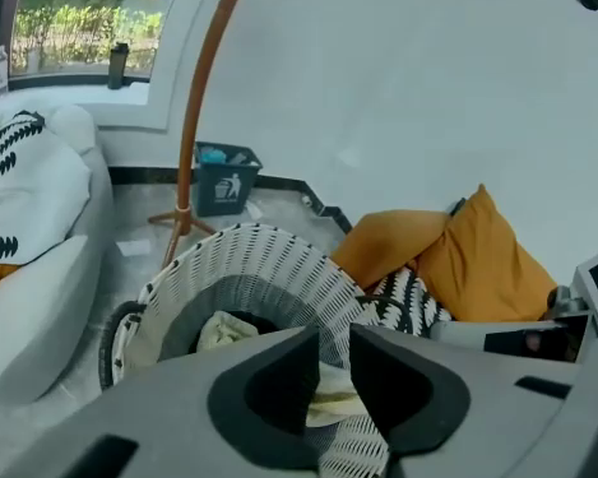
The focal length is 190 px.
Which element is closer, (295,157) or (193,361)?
(193,361)

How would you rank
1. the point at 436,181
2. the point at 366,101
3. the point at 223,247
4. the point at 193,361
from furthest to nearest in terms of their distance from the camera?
the point at 366,101, the point at 436,181, the point at 223,247, the point at 193,361

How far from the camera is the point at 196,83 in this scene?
311 millimetres

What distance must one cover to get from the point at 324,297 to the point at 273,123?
862 mm

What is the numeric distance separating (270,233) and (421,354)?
0.347 metres

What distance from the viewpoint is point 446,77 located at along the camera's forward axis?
0.561 m

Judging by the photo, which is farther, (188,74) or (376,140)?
(376,140)

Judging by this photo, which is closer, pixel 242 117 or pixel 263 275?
pixel 263 275

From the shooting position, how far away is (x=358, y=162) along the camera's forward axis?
1.016m

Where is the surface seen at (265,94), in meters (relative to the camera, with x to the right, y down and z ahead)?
(-0.166, -0.644, 0.748)

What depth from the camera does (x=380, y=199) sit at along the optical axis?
0.956m

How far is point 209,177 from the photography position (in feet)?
2.296

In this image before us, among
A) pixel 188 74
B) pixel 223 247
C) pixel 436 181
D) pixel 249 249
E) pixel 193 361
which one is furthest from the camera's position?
pixel 436 181

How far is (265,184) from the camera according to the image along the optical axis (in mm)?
1143

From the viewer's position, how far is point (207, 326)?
420 millimetres

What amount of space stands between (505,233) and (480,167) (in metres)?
0.363

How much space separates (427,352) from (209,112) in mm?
978

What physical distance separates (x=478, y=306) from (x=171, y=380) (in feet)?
2.138

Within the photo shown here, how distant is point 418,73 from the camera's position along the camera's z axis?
2.136 feet

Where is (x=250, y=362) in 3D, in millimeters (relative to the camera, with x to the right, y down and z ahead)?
(-20, 48, 69)

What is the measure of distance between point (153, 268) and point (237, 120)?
0.698 meters

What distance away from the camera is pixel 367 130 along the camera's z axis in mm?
934

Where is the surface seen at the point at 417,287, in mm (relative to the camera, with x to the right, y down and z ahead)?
(313, 134, 451)
